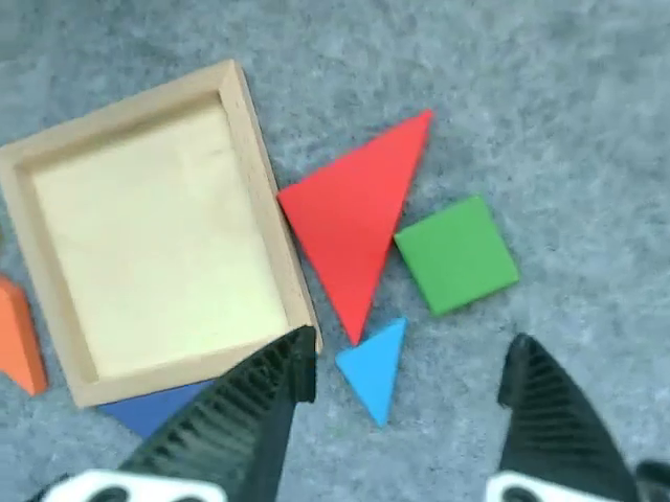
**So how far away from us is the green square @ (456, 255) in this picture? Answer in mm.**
176 millimetres from the camera.

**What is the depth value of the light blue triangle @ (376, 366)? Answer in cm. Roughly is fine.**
It's roughly 19 centimetres from the lens.

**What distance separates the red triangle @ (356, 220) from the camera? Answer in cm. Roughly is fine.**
Around 18 centimetres.

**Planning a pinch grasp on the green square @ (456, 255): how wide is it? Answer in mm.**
Something like 35 millimetres.

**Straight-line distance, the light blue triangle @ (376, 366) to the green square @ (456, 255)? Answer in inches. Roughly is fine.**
Roughly 2 inches in a straight line.

